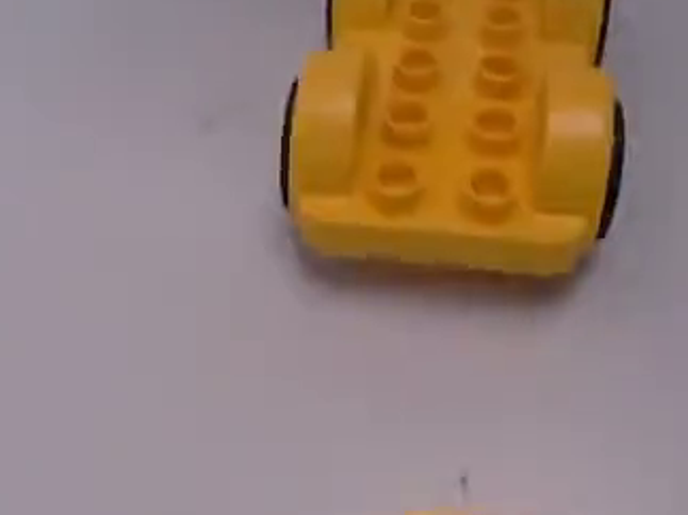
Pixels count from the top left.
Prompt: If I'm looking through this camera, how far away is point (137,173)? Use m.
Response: 0.184

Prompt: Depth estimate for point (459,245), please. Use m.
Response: 0.147

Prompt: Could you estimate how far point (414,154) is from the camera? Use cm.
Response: 15.3

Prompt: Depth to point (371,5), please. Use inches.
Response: 6.9

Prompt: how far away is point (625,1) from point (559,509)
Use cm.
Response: 14.1

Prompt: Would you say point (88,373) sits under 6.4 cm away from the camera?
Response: no

